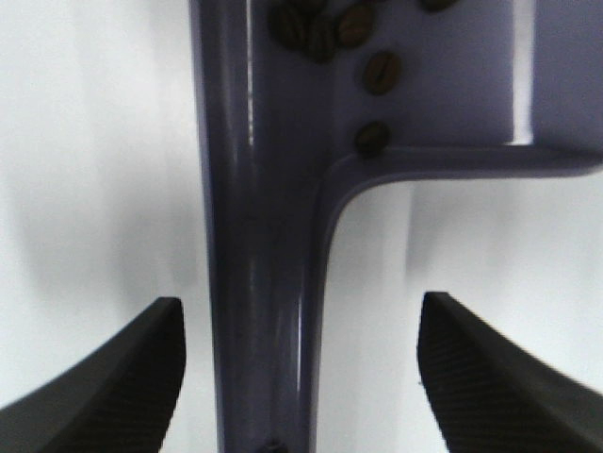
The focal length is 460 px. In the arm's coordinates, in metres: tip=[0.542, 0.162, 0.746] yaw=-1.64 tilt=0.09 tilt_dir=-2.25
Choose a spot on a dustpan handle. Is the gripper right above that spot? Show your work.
Dustpan handle: at (259, 284)
Spot straight below the gripper: (293, 282)
Gap right in the picture ≈ -0.010 m
Gap up in the picture ≈ -0.001 m
Picture right, in the arm's axes = (cos(yaw), sin(yaw)) = (cos(-1.64), sin(-1.64)) = (-0.069, -0.998)
Picture up, in the arm's axes = (-sin(yaw), cos(yaw)) = (0.998, -0.069)
Move = gap right × picture right + gap up × picture up = -0.010 × (-0.069, -0.998) + (-0.001) × (0.998, -0.069) = (0.000, 0.010) m
New position = tip + move = (0.542, 0.162) + (0.000, 0.010) = (0.542, 0.172) m
Length of the move = √(0.000² + 0.010²) = 0.010 m
Lined up (within 0.02 m)? 0.010 < 0.02, so yes
